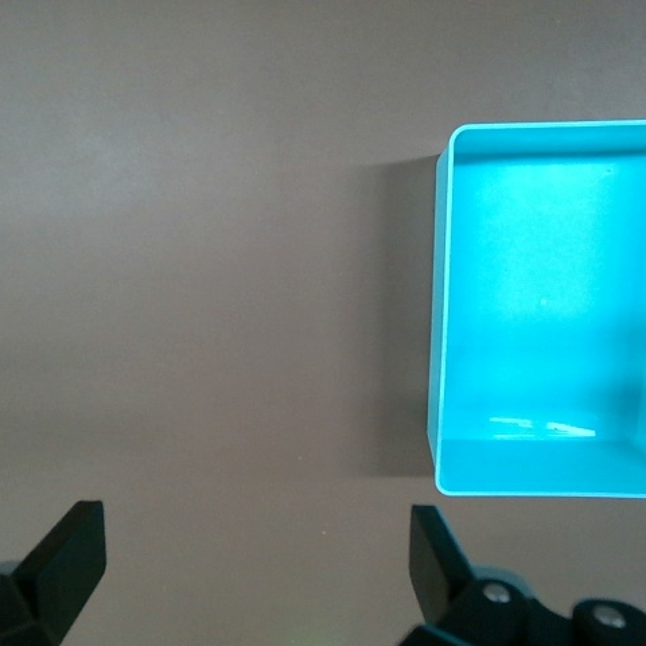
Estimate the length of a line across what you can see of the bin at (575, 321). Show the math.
Real size ≈ 31.9 cm
Edges: (575, 123), (575, 495)
Size in the image = 495 − 123 = 372 px
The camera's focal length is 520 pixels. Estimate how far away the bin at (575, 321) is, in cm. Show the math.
Depth = focal length × real size ÷ size in the image = 520 × 31.9 ÷ 372 = 44.6 cm
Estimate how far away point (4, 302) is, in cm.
56.5
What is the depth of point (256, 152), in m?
0.517
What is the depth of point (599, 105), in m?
0.488
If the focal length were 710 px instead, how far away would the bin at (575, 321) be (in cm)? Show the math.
Depth = focal length × real size ÷ size in the image = 710 × 31.9 ÷ 372 = 60.9 cm
